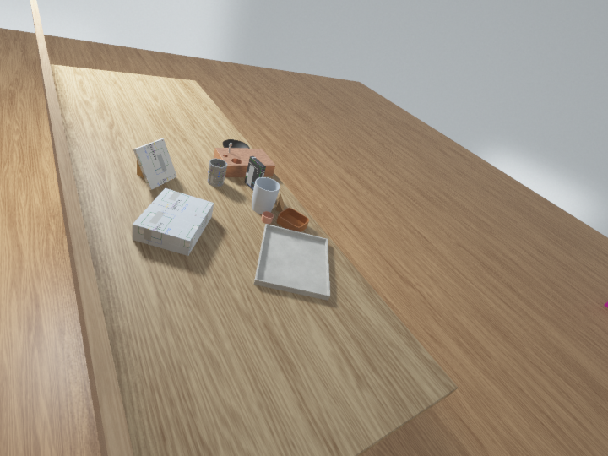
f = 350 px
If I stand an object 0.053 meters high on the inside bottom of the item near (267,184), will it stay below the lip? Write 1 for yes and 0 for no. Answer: 1
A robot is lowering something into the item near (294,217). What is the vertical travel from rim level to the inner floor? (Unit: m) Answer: 0.026
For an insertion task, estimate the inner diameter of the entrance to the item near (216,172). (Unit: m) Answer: 0.053
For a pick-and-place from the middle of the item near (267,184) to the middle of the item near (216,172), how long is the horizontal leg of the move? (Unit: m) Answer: 0.194
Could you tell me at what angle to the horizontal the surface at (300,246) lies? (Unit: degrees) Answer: 0
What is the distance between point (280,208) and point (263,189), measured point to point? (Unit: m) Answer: 0.117
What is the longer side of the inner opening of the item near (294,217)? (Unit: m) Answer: 0.083
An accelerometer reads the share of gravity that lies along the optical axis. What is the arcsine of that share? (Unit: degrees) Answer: 35
